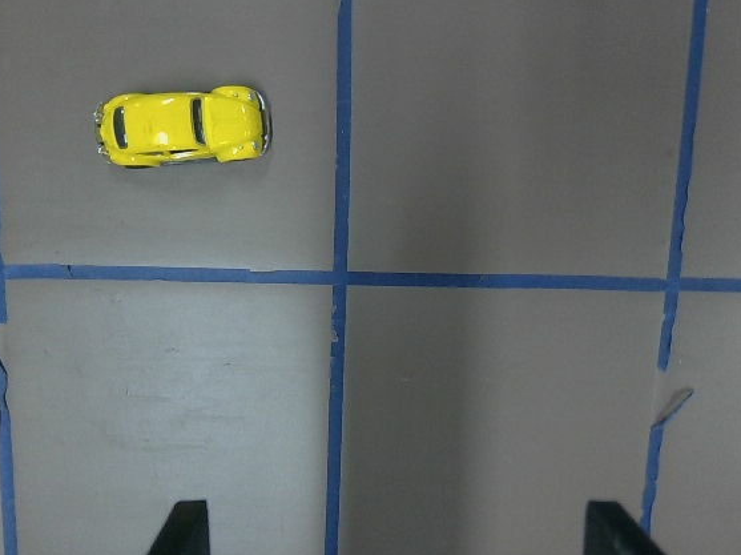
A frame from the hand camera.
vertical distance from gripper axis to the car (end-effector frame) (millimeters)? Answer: 138 millimeters up in the wrist view.
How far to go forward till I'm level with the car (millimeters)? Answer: 248 millimeters in the pointing direction.
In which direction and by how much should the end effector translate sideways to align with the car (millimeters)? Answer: 140 millimeters to the left, more or less.
